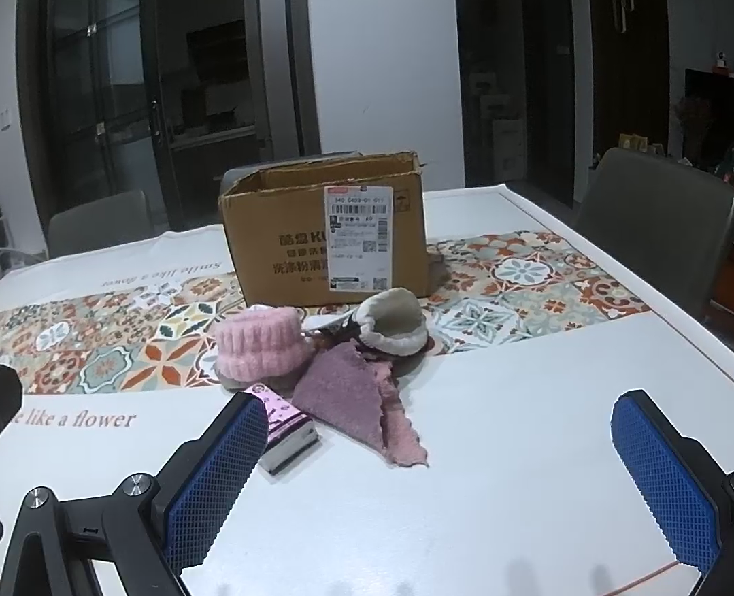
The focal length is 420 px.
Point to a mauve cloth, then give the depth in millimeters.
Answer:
(358, 402), 319 millimeters

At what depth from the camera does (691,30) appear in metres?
1.843

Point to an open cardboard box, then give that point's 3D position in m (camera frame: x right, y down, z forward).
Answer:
(318,228), at (-0.055, -0.075, 0.456)

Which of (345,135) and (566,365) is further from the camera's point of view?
(345,135)

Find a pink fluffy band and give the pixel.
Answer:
(260, 344)

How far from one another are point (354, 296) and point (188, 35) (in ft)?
12.451

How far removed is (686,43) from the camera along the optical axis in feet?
6.204

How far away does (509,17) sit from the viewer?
9.933 ft

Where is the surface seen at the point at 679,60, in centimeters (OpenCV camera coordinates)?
(211.7, -166.6, 195.9)

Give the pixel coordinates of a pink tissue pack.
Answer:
[287, 422]

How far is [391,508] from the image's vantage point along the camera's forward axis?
25.4 cm

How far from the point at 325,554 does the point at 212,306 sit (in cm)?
39.8

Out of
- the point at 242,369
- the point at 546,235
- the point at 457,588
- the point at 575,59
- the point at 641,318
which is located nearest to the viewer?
the point at 457,588

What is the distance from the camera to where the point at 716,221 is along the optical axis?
1.239 feet

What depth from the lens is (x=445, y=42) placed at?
141.3cm

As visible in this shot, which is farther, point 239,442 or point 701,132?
point 701,132

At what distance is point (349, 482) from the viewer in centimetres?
27.9

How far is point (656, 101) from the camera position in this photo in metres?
2.117

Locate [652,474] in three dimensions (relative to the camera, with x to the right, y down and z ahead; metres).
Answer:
(0.063, 0.043, 0.074)

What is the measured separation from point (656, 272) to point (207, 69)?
389.2cm

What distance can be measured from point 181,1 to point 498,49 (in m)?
3.008
